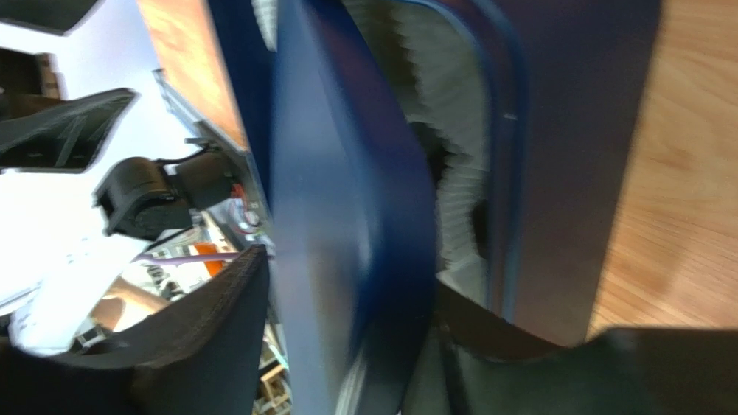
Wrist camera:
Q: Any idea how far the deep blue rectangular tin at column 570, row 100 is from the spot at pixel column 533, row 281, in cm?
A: 4.7
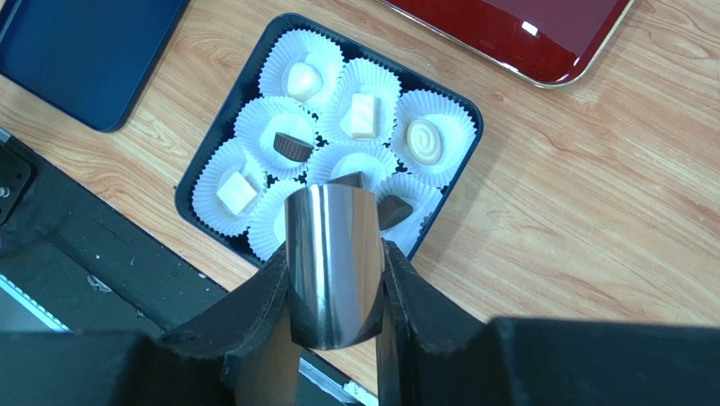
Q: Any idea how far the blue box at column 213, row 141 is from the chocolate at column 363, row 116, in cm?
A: 12.3
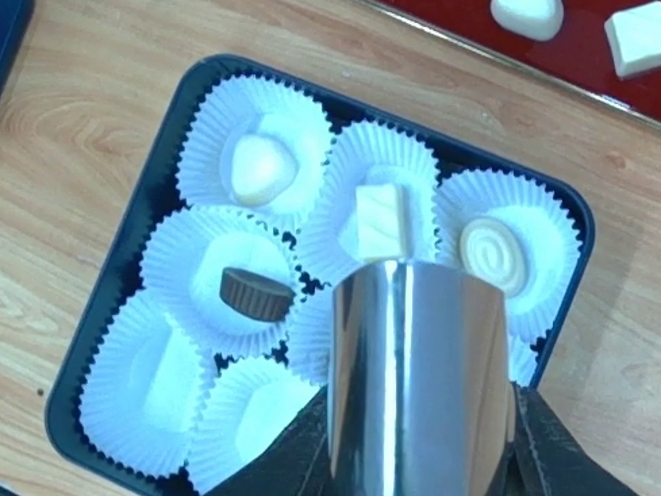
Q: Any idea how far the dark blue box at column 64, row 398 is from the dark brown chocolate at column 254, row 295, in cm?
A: 9.1
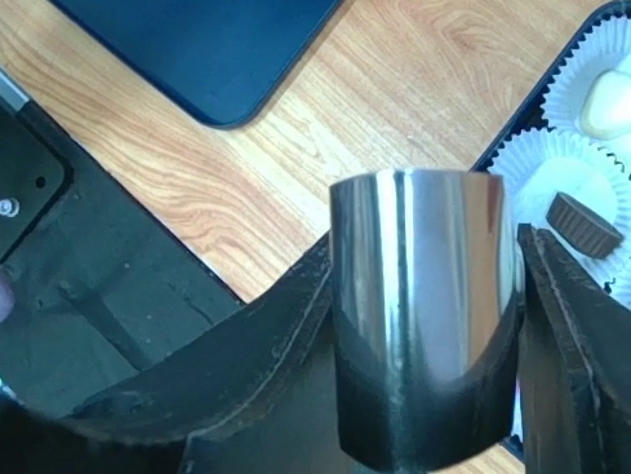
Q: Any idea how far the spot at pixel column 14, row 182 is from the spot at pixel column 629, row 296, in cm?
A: 32.2
